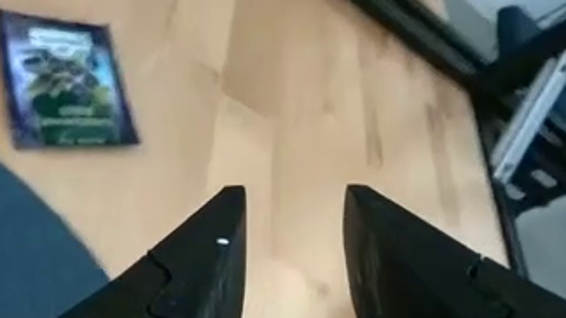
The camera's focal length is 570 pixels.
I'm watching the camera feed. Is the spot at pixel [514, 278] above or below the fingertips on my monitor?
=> below
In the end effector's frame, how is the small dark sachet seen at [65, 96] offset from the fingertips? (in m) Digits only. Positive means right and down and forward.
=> -0.104, 0.035, 0.177
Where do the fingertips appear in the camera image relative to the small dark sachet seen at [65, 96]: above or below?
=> below
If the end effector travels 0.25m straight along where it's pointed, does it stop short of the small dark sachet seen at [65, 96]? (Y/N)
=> N
